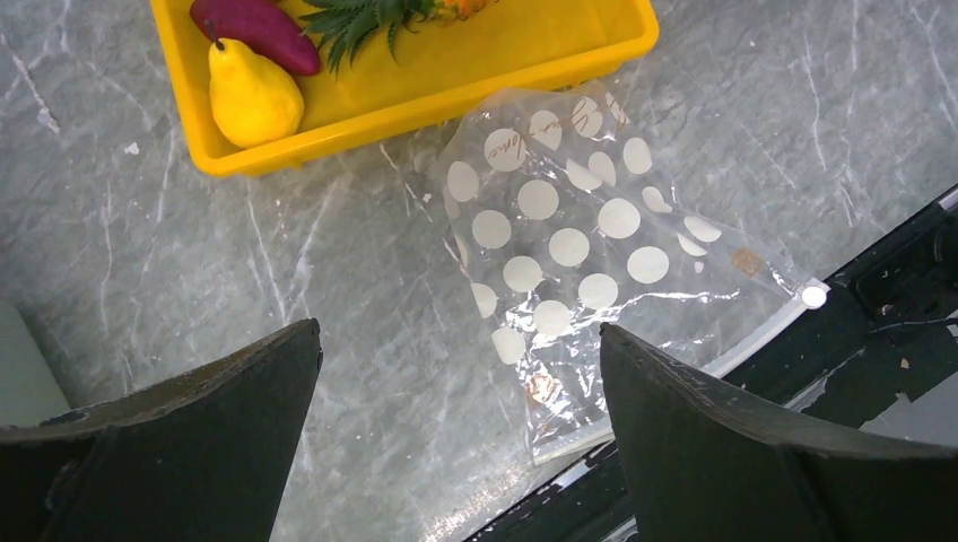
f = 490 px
Question: After a vertical cut through the gripper's center, which piece, right or left, should I keep to get rid of the pineapple @ <347, 22>?
Answer: Right.

Question: Suppose a grasp at the current spot misses the pineapple @ <347, 22>. Seen from the camera, which side of the empty grasp is the pineapple @ <347, 22> on, left or right?
Answer: Left.

